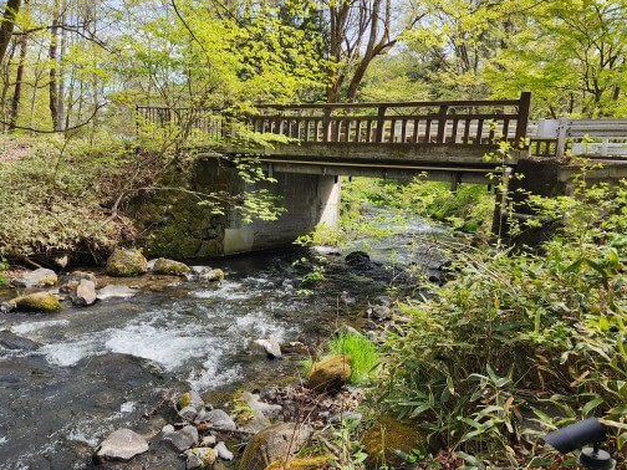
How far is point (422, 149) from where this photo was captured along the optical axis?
33.1 ft

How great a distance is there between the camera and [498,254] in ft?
14.0

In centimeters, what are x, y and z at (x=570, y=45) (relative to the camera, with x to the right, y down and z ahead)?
(650, -480, 1171)

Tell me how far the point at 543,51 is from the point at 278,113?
24.7 feet

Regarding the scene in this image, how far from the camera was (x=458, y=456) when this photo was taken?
2964 millimetres

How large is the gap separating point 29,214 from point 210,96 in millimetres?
5352

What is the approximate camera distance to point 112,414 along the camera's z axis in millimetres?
5286

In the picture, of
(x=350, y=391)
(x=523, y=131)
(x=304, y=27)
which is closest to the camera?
(x=350, y=391)

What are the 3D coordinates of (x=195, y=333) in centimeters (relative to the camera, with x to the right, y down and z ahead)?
(-207, 174, 799)

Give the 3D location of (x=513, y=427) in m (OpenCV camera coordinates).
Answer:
(1.34, 1.29, 3.03)

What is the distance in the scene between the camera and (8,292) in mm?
8909

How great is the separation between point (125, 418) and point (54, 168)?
33.6 feet

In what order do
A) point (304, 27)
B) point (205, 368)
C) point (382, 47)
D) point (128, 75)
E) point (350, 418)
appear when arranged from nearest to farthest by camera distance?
point (350, 418), point (205, 368), point (128, 75), point (382, 47), point (304, 27)

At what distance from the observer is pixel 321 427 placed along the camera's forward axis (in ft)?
14.7

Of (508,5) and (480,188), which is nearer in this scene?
(508,5)

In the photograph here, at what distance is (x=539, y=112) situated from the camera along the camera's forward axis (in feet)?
56.7

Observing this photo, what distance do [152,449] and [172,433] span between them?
256 millimetres

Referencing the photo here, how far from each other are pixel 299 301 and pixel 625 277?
24.8 ft

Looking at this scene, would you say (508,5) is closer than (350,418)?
No

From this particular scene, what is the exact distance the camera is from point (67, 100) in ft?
64.9

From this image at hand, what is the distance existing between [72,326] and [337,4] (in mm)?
12917

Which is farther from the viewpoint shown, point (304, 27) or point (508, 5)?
point (304, 27)

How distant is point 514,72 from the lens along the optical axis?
1304 cm
